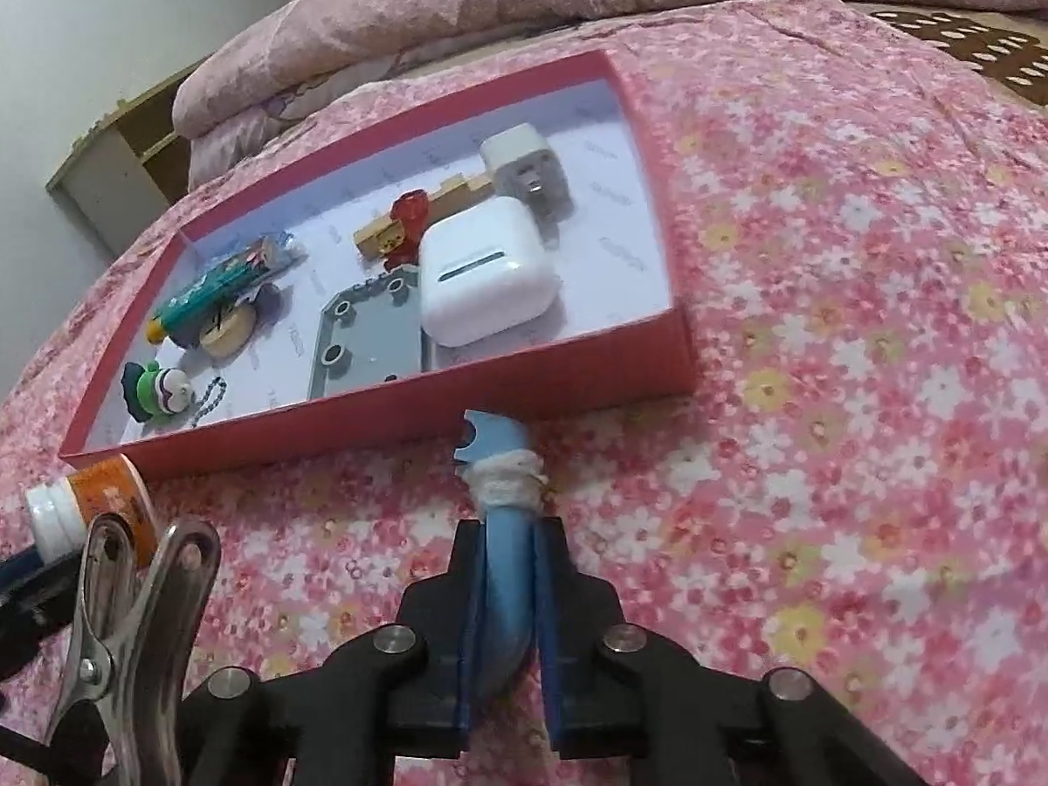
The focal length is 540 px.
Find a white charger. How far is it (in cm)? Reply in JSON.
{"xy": [486, 265], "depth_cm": 15.6}
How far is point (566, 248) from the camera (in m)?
0.181
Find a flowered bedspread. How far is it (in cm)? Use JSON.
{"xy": [927, 482], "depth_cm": 9.5}
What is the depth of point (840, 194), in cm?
13.8
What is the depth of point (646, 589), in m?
0.113
